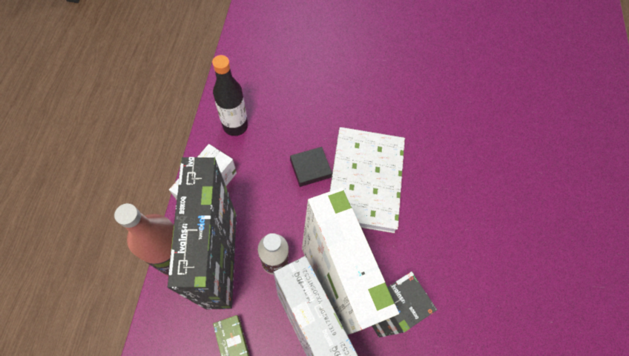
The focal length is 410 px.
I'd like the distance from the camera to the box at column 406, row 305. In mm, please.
648

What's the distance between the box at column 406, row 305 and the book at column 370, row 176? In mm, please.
338

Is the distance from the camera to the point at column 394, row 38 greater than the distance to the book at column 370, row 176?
yes

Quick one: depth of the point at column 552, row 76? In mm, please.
1096

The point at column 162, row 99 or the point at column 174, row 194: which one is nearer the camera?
point at column 174, row 194

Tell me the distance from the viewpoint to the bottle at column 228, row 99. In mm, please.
837

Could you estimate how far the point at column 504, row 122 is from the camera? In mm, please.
1029

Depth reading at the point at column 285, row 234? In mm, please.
884

